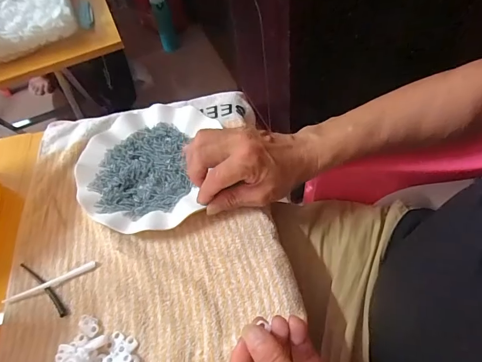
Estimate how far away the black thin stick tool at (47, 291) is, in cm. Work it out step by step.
Opposite edges: (22, 263), (64, 316)
True span across the line of sight ≈ 7.1 cm
Span in pixels = √((64 − 22)² + (316 − 263)²) = 68 px
Focal length ≈ 360 px
Depth = focal length × true span ÷ span in pixels = 360 × 7.1 ÷ 68 = 37.6 cm
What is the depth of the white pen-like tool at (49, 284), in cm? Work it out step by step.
Opposite edges: (6, 303), (97, 263)
True span across the line of sight ≈ 10.4 cm
Span in pixels = √((97 − 6)² + (303 − 263)²) = 99 px
Depth = focal length × true span ÷ span in pixels = 360 × 10.4 ÷ 99 = 37.8 cm
